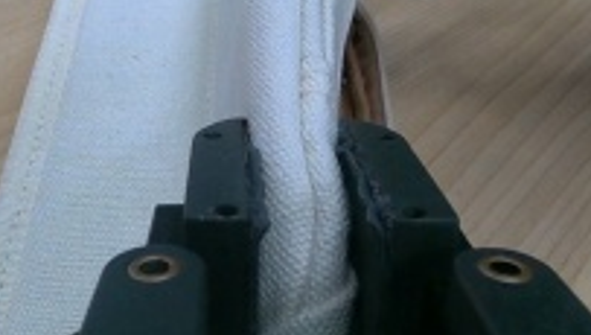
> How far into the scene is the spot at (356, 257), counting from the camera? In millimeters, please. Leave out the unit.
99
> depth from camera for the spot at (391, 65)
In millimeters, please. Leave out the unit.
263
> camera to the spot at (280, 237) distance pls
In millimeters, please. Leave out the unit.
99
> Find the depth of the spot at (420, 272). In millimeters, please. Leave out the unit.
85
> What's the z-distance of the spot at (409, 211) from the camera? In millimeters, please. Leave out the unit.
88
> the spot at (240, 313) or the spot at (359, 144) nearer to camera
spot at (240, 313)
